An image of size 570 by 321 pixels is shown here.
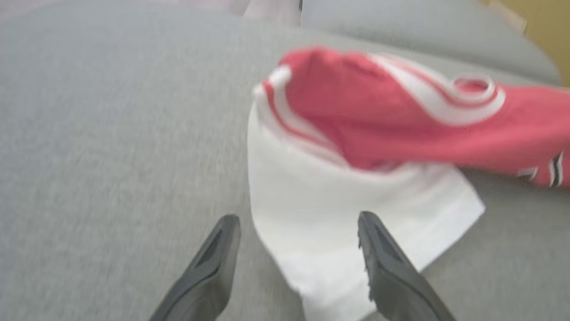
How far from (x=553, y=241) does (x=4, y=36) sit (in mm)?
458

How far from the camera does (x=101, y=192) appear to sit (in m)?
0.160

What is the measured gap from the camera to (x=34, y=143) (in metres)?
0.178

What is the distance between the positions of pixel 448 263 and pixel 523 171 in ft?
0.273

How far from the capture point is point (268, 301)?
134 mm

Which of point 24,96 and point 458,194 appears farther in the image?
point 24,96

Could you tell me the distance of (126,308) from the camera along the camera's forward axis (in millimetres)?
124

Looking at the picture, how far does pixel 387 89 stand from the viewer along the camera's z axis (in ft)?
0.491

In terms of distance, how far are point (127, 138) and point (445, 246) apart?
194 millimetres

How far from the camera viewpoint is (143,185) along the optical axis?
16.6 cm

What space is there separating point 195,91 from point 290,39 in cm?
15.6

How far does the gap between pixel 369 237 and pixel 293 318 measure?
0.067 meters

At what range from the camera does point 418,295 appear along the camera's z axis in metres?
0.067

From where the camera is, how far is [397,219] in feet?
0.547

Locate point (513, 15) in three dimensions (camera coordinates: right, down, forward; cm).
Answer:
(69.0, -43.8, 92.2)

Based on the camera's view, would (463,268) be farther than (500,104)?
No

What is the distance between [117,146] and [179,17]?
220 millimetres

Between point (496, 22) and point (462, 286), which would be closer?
point (462, 286)

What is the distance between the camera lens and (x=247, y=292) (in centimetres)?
13.6

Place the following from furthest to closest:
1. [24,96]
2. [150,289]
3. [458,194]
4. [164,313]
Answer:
[24,96]
[458,194]
[150,289]
[164,313]

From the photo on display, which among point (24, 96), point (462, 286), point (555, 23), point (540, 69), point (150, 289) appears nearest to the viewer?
point (150, 289)

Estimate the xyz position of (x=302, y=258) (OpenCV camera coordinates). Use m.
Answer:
(0.008, 0.047, 0.141)

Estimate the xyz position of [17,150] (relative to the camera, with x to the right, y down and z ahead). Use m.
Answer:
(-0.149, -0.006, 0.173)
